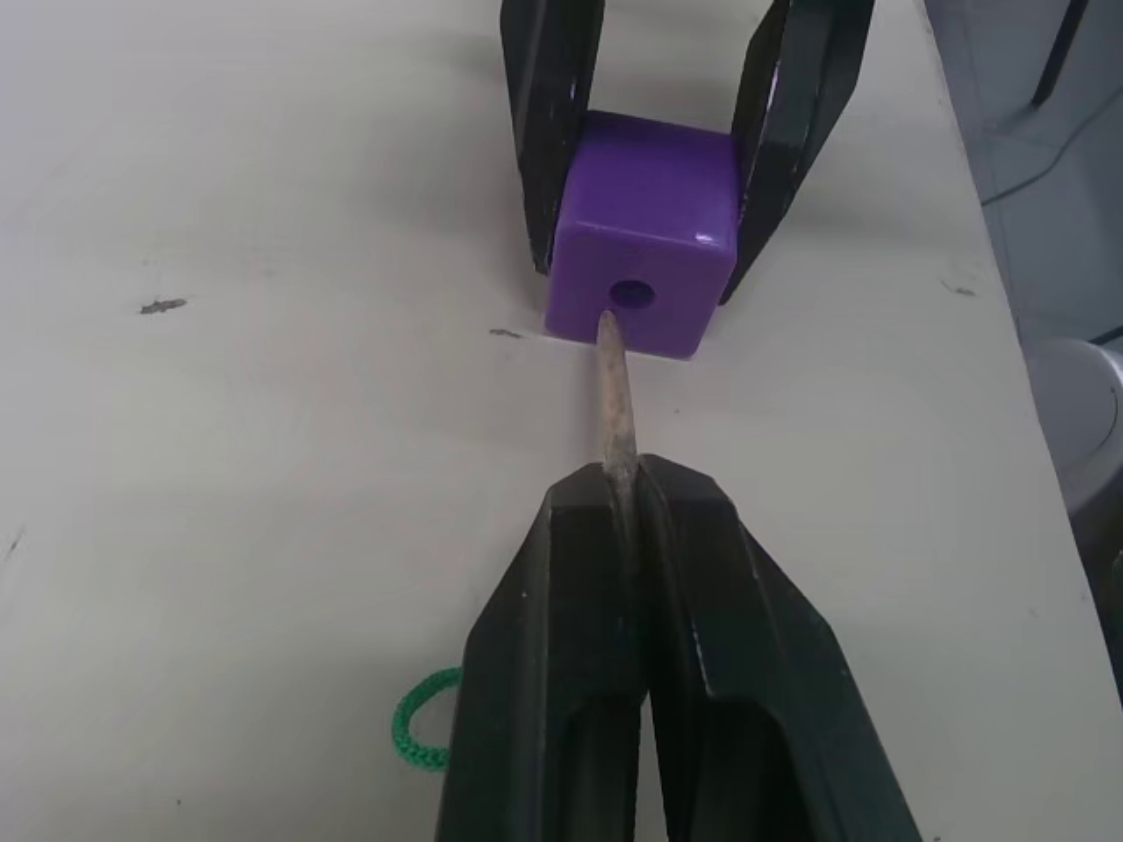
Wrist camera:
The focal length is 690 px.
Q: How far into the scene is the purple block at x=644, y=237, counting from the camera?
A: I'd say 10.8cm.
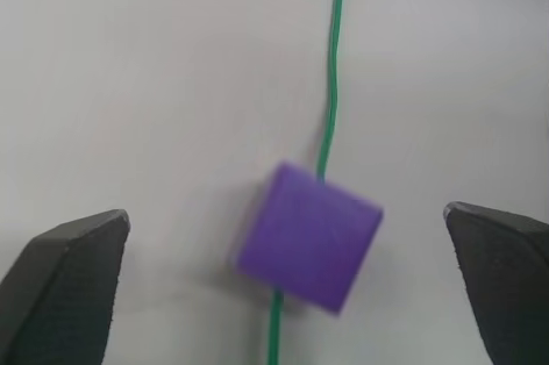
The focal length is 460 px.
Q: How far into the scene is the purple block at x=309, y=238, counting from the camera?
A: I'd say 9.7cm.
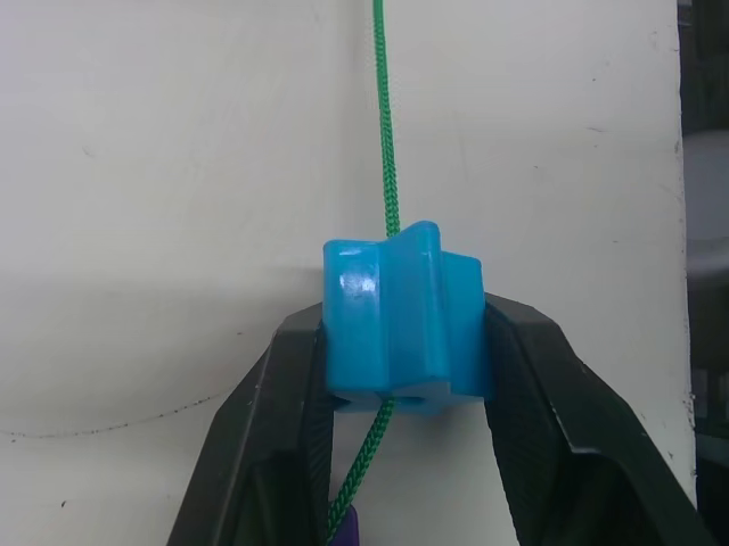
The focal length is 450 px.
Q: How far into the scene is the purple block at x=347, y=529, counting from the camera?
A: I'd say 7.8cm.
